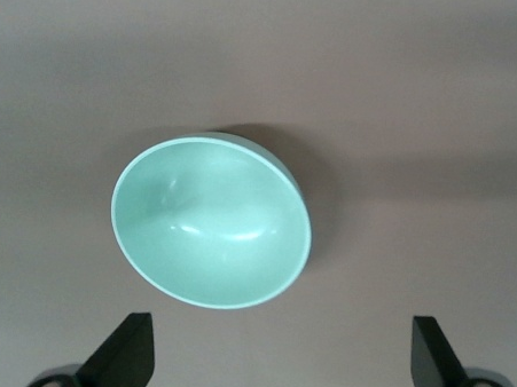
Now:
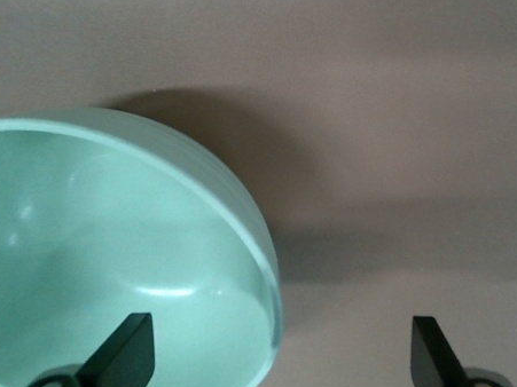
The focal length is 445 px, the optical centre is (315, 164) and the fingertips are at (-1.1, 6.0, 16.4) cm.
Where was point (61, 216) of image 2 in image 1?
[190, 184]
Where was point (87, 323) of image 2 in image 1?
[196, 252]
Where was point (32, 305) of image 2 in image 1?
[169, 238]
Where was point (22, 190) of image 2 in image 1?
[173, 171]
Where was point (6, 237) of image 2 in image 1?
[160, 199]
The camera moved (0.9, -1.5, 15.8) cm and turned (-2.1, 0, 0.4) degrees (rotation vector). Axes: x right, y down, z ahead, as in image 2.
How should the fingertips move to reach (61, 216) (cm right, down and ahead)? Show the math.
Same point in image 1: (190, 184)
Lens distortion: small
Corrected for the turn = (190, 184) rotated by (2.1, 0, -0.4) degrees = (190, 169)
Disparity in x = 190 − 61 = 129 px
Pixels from centre = 190 − 315 = -125 px
Depth = (focal length × move right − pixels from centre × move ahead) / disparity = (445 × 0.9 − (-125) × 15.8) / 129 = (400.5 − (-1975)) / 129 = 2375.5 / 129 = 18.4 cm
Right of the camera = (x − centre x) × depth / focal length = (61 − 315) × 18.4 / 445 = -10.5 cm
Down from the camera = (y − centre y) × depth / focal length = (216 − 164) × 18.4 / 445 = 2.2 cm
Offset = (right, down, depth) − fingertips = (-10.5, 2.2, 18.4) − (-1.1, 6.0, 16.4) = (-9.4, -3.8, 2.0) cm
Between the fingers? no
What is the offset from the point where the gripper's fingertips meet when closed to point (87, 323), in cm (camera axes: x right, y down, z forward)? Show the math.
Same point in image 1: (196, 252)
Lens distortion: small
Corrected for the turn = (196, 252) rotated by (2.1, 0, -0.4) degrees = (197, 236)
Disparity in x = 197 − 87 = 110 px
Pixels from centre = 197 − 315 = -118 px
Depth = (focal length × move right − pixels from centre × move ahead) / disparity = (445 × 0.9 − (-118) × 15.8) / 110 = (400.5 − (-1864.4)) / 110 = 2264.9 / 110 = 20.6 cm
Right of the camera = (x − centre x) × depth / focal length = (87 − 315) × 20.6 / 445 = -10.6 cm
Down from the camera = (y − centre y) × depth / focal length = (323 − 164) × 20.6 / 445 = 7.4 cm
Offset = (right, down, depth) − fingertips = (-10.6, 7.4, 20.6) − (-1.1, 6.0, 16.4) = (-9.5, 1.4, 4.2) cm
Between the fingers? no
